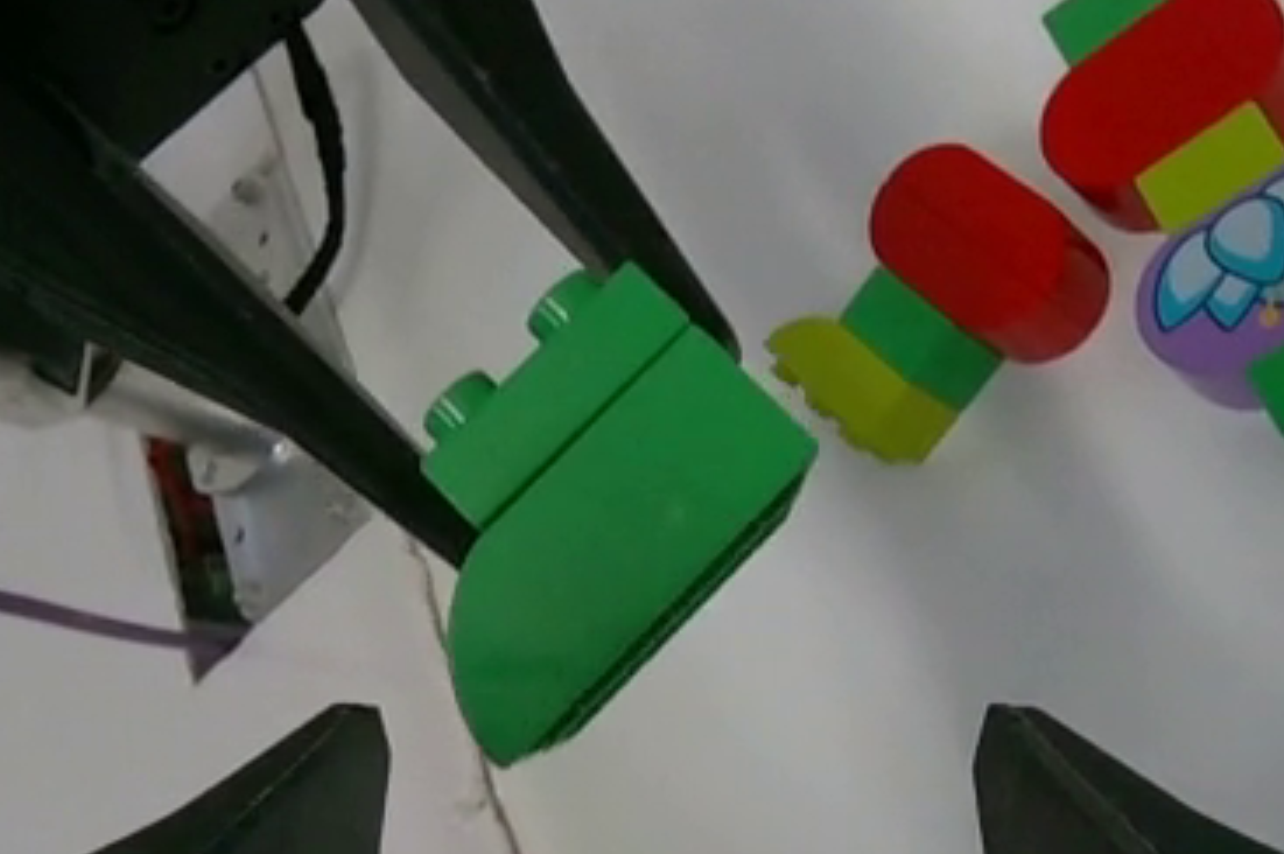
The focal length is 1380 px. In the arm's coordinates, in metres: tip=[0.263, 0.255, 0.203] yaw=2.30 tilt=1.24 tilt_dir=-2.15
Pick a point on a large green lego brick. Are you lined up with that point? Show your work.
Large green lego brick: pixel (683, 477)
Going straight down, the gripper lands at: (678, 738)
Error right in the image ≈ 0.008 m
Error up in the image ≈ 0.026 m
Image right, in the arm's axes = (cos(yaw), sin(yaw)) = (cos(2.30), sin(2.30)) = (-0.666, 0.746)
Image up, in the arm's axes = (-sin(yaw), cos(yaw)) = (-0.746, -0.666)
Move = error right × image right + error up × image up = 0.008 × (-0.666, 0.746) + 0.026 × (-0.746, -0.666) = (-0.025, -0.011) m
New position = tip + move = (0.263, 0.255) + (-0.025, -0.011) = (0.238, 0.244) m
Length of the move = √((-0.025)² + (-0.011)²) = 0.027 m
Lined up (within 0.02 m)? 0.027 ≥ 0.02, so no
